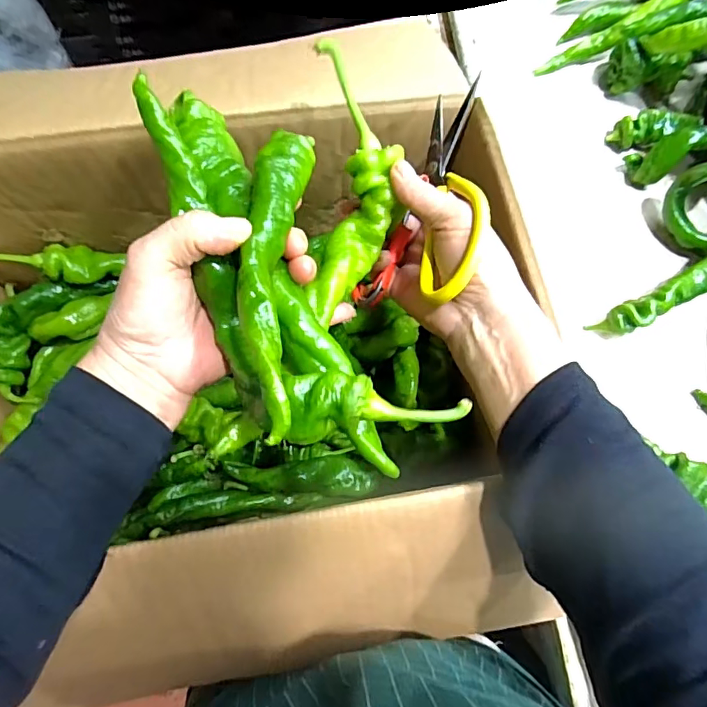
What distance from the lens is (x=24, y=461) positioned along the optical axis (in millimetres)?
232

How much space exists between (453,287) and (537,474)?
0.11 m

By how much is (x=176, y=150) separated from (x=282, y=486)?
332 millimetres

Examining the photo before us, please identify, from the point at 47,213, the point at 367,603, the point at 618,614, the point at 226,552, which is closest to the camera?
the point at 618,614

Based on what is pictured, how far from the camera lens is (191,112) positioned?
31.5 centimetres

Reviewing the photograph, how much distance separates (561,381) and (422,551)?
13.7 cm

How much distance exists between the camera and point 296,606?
0.32 m

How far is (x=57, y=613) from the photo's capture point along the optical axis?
0.784ft

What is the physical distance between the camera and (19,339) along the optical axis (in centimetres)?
49.7

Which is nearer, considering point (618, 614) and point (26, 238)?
point (618, 614)

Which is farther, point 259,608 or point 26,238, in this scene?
point 26,238

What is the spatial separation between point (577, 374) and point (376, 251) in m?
0.15

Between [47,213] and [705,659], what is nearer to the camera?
[705,659]

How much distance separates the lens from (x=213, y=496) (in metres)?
0.49

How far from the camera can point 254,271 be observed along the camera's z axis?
9.34 inches

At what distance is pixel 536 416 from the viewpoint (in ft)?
0.89

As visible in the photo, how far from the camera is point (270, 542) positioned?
29.2 centimetres

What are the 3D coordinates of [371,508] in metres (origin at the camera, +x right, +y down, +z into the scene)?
(0.011, 0.094, 0.296)

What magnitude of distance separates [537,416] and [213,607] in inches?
9.19

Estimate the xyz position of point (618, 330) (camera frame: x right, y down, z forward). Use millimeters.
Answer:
(250, -22, 461)

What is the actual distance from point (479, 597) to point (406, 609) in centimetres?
5.3

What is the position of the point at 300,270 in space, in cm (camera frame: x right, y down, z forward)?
(-2.9, -4.5, 26.6)

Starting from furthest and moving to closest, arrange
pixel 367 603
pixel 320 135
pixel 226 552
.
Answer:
pixel 320 135
pixel 367 603
pixel 226 552
